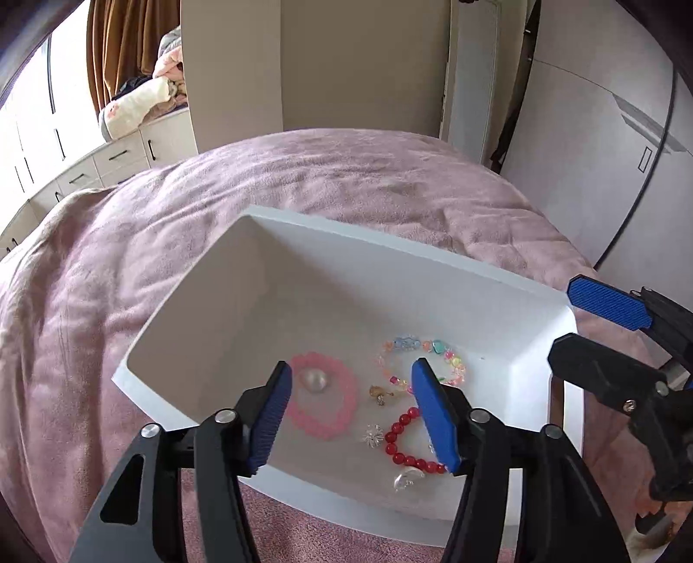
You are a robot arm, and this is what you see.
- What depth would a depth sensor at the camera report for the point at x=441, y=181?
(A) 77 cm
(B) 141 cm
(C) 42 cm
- (C) 42 cm
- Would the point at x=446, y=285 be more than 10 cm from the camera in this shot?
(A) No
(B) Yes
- (B) Yes
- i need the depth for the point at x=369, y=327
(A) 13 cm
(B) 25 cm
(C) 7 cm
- (B) 25 cm
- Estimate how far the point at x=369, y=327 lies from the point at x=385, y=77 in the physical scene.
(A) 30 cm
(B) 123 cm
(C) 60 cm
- (B) 123 cm
